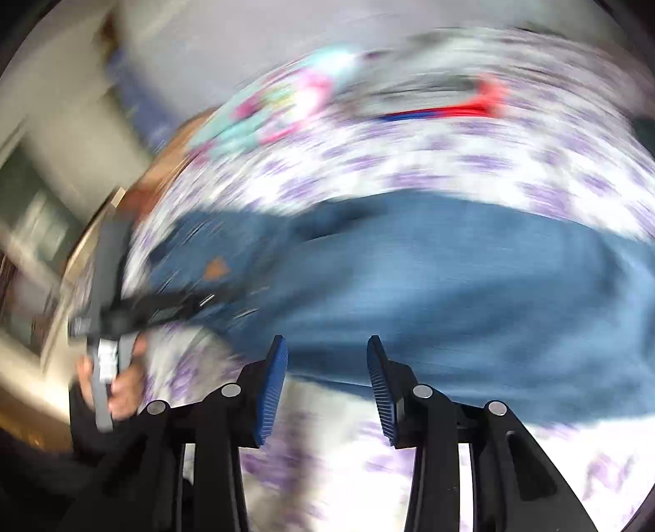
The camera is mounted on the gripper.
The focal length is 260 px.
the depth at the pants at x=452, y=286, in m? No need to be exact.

0.16 m

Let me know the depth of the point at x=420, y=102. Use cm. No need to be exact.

34 cm

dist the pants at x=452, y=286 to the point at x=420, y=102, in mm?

336 mm

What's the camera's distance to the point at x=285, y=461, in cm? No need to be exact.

14 cm

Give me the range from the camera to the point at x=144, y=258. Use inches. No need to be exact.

18 in

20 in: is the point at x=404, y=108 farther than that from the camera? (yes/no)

no

